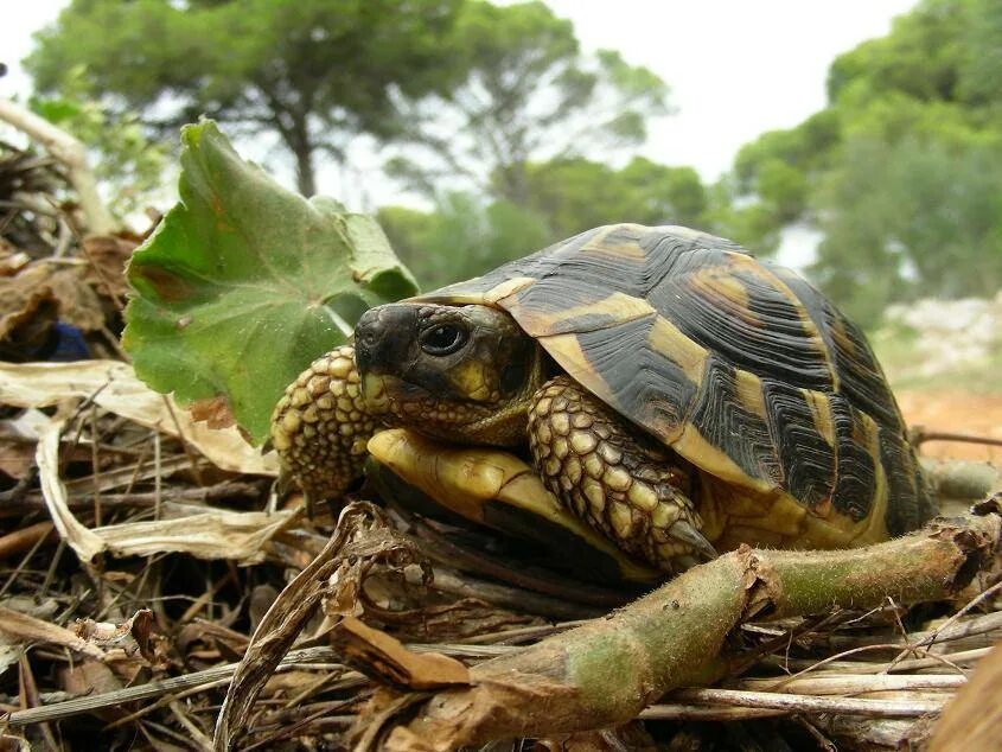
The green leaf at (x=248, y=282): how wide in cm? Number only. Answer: 6.8
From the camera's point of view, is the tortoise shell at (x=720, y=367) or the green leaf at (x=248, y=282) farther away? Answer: green leaf
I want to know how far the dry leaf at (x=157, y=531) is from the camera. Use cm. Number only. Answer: 24.6
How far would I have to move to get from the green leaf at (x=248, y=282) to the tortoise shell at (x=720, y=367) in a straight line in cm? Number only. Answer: 12.8
